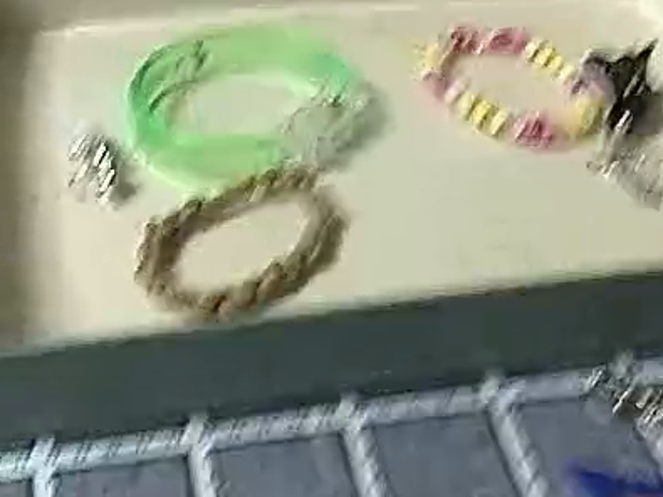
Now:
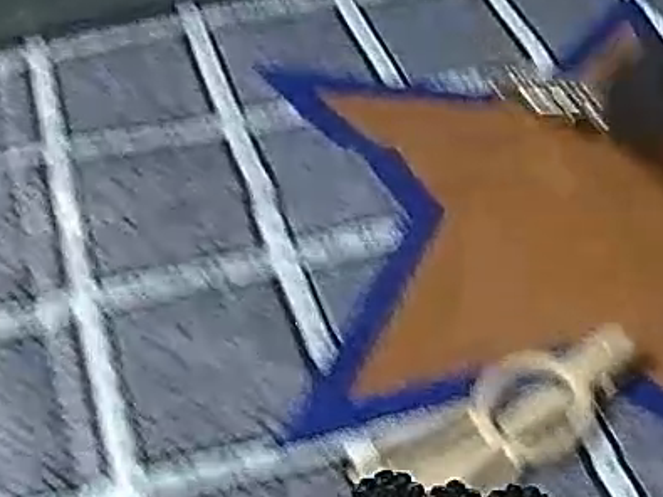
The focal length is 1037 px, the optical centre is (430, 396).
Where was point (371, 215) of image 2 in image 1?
out of view
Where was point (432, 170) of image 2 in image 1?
out of view
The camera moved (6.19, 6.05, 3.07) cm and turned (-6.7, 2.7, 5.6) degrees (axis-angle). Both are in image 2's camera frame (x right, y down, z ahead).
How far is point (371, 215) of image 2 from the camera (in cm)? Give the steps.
In image 1: out of view, so can't triangulate
Depth by eye ≈ 20.9 cm
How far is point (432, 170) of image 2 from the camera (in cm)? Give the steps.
In image 1: out of view, so can't triangulate
Depth by eye ≈ 21.8 cm
